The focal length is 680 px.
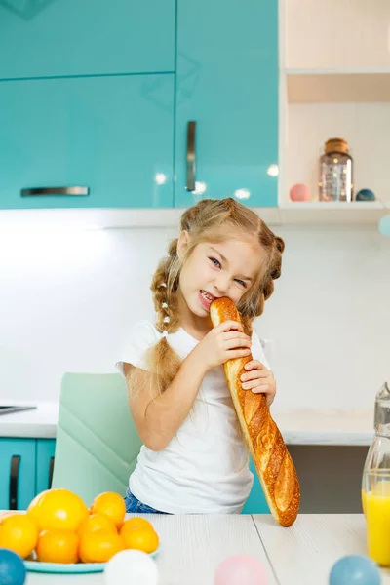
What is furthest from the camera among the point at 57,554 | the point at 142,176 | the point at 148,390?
the point at 142,176

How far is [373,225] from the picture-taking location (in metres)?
2.30

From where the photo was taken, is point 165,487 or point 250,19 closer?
point 165,487

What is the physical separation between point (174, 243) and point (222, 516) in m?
0.69

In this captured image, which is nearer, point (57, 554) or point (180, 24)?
point (57, 554)

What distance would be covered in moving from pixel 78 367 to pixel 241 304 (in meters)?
1.06

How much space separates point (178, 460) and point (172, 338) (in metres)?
0.26

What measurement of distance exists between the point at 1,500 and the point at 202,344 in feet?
3.23

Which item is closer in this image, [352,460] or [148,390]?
[148,390]

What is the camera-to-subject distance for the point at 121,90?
2135 millimetres

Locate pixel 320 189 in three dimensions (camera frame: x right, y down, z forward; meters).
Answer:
(0.41, -0.33, 2.20)

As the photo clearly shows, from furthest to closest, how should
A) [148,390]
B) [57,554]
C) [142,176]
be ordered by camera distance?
[142,176] > [148,390] > [57,554]

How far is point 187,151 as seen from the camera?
2.09m

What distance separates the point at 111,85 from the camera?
2141 mm

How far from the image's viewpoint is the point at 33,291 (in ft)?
7.98

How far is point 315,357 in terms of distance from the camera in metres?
2.32

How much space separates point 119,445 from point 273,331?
80 cm

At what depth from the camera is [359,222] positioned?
2.30 metres

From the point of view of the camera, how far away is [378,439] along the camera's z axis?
831 mm

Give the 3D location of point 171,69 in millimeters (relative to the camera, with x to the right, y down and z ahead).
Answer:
(-75, -698, 2121)

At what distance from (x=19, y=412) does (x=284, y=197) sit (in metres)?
1.03

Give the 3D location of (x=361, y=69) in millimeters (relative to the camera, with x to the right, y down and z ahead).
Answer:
(509, -682, 2072)

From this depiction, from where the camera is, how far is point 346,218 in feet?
7.36
